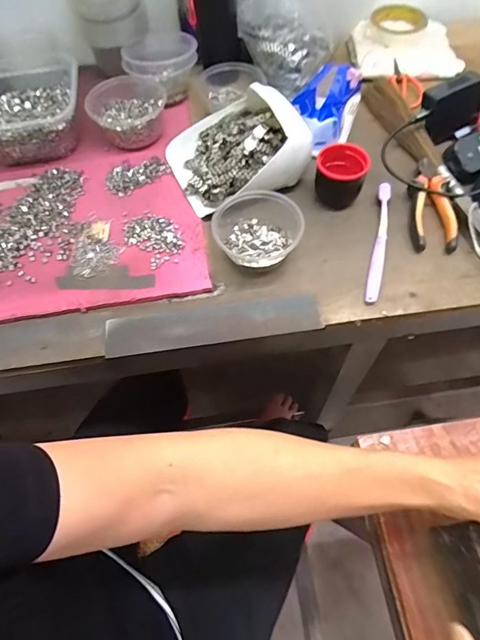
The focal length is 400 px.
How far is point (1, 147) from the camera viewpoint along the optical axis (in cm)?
55.9

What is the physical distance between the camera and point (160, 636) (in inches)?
16.15

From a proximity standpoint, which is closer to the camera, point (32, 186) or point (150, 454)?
point (150, 454)

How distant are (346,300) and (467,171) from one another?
0.25 m

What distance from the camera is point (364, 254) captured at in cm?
50.4

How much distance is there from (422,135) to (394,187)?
105mm

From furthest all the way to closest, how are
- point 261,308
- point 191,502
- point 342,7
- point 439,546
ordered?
point 342,7
point 261,308
point 439,546
point 191,502

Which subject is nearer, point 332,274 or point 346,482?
point 346,482

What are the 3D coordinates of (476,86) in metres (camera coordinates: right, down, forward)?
(0.320, -0.316, 0.535)

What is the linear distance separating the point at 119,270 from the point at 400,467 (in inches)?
14.74

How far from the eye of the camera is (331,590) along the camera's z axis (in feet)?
2.96

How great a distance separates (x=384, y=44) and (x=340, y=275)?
0.47 meters

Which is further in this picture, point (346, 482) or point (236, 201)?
point (236, 201)

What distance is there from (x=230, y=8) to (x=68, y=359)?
58.2 cm

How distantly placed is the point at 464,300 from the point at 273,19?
0.50 m

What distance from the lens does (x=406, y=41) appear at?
2.216ft

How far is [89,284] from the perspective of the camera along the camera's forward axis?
48.8 centimetres

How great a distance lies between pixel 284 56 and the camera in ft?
1.99

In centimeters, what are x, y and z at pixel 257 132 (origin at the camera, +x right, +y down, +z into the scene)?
(2.2, -23.9, 50.8)

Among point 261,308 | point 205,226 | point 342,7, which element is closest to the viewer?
point 261,308

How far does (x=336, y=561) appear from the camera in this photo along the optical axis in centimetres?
93.2

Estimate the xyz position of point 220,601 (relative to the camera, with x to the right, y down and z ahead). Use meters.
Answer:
(-0.022, 0.314, 0.452)

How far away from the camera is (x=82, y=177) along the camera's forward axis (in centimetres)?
55.7
